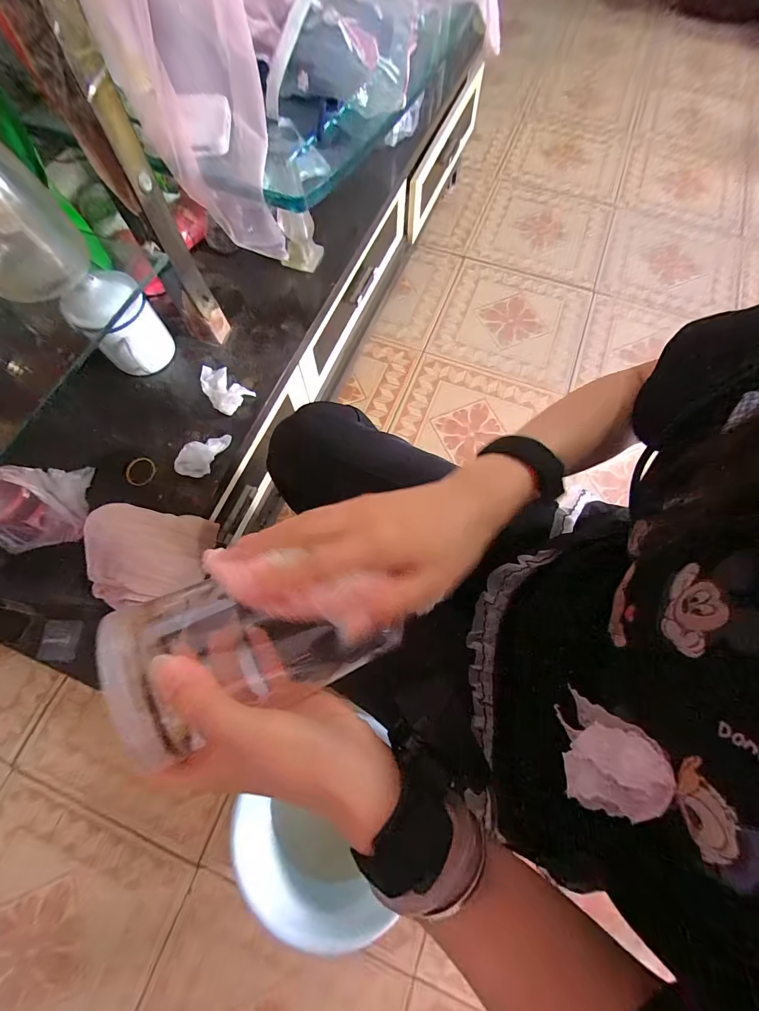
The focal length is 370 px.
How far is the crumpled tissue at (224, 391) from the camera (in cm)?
59.8
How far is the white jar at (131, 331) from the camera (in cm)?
56.4
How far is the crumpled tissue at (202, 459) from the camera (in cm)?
54.8
